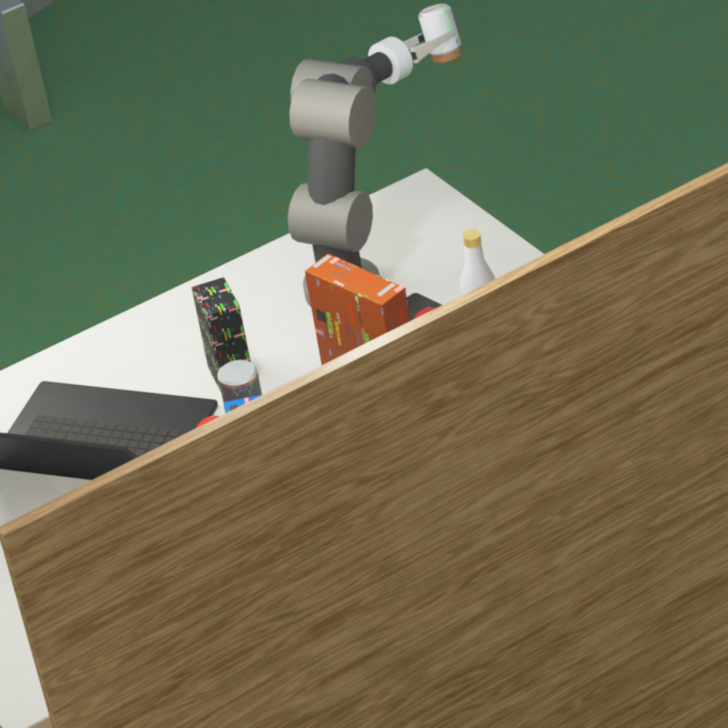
1. At what distance from the camera does the box @ 220,325 appear? Use centimeters. Return JSON.
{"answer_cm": 468}
2. Give me the range from the camera to the laptop @ 96,424. Use centimeters. Return JSON.
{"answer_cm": 473}
3. Could you figure out which of the jar @ 438,26 and the surface at 485,92 is farther away? Return JSON.
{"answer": "surface at 485,92"}
4. Tell me the distance from the viewpoint to the surface at 311,111. Use centimeters. Return JSON.
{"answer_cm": 476}
